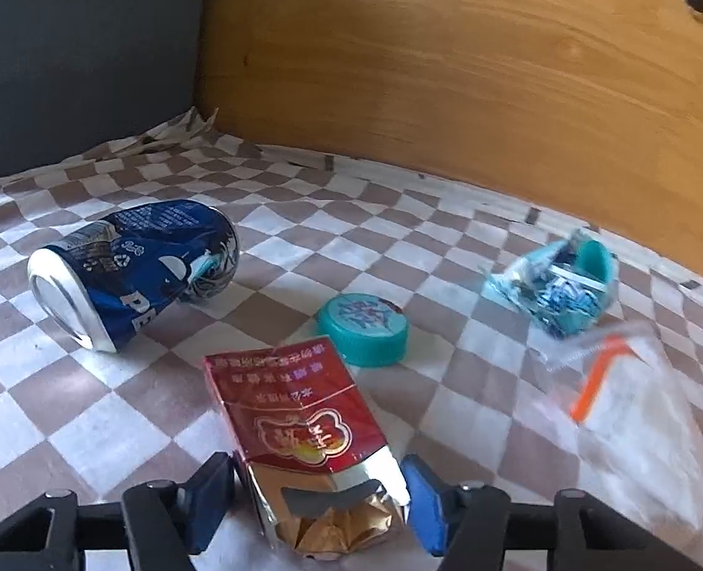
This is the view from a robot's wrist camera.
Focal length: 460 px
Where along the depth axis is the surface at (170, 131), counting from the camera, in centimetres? 56.6 centimetres.
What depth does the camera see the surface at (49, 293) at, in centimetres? Close to 18.1 centimetres.
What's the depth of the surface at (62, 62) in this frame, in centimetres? Maybe 39.5 centimetres.
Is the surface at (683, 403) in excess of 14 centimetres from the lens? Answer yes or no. Yes.
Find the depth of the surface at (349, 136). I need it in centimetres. About 54.5 centimetres.
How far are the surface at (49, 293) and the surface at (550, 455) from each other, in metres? Straight line: 0.245 metres.
